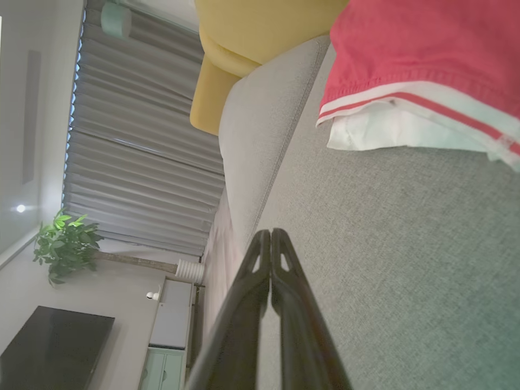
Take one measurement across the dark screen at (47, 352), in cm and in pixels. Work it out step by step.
Physical size ≈ 73.4 cm
Edge pixels: (7, 346), (98, 361)
Size in pixels = √((98 - 7)² + (361 - 346)²) = 92 px
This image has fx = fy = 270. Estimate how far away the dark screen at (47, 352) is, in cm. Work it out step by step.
Distance from the camera = focal length · physical size / size in pixels = 270 · 73.4 / 92 = 215.4 cm
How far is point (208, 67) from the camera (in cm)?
245.6
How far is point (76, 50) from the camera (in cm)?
286.2
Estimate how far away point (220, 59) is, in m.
1.713
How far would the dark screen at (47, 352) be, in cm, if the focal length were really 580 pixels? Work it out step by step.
Distance from the camera = focal length · physical size / size in pixels = 580 · 73.4 / 92 = 462.7 cm
